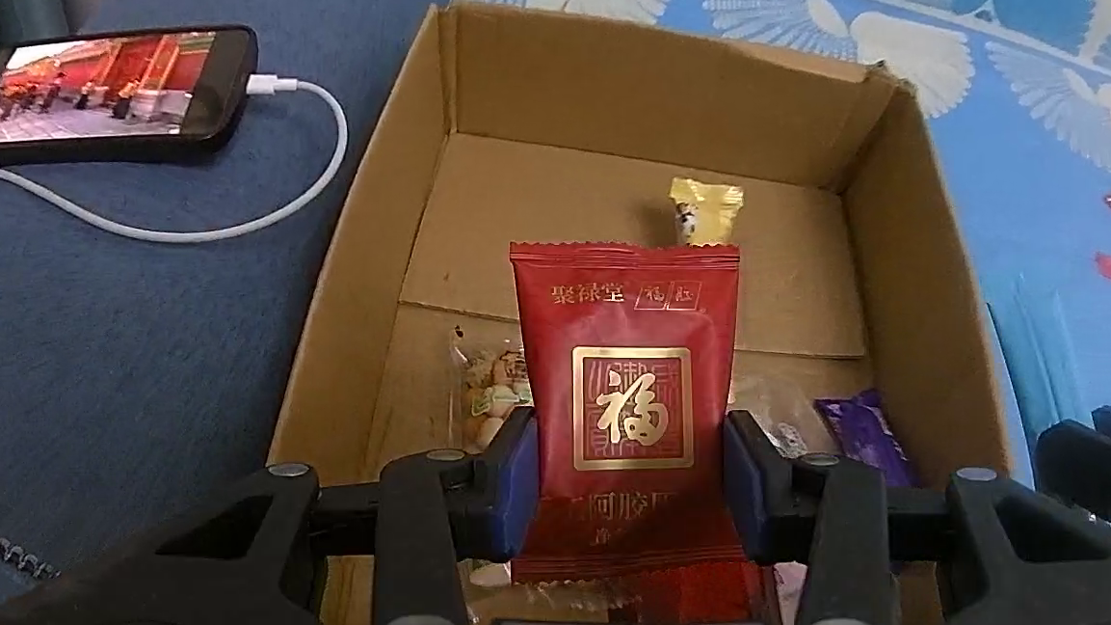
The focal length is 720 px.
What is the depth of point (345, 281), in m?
0.278
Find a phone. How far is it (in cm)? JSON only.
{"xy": [165, 92], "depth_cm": 24.9}
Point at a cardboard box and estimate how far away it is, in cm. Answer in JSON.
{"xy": [523, 126], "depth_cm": 43.7}
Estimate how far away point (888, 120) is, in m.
0.407
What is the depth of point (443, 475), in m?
0.098
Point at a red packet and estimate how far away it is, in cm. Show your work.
Location: (625, 331)
Edges: (625, 246), (627, 570)
Size in the image = sqrt((627 - 625)**2 + (570 - 246)**2) = 324 px
True size ~ 7.1 cm
Distance from the camera = focal length * true size / size in the image = 720 * 7.1 / 324 = 15.8 cm
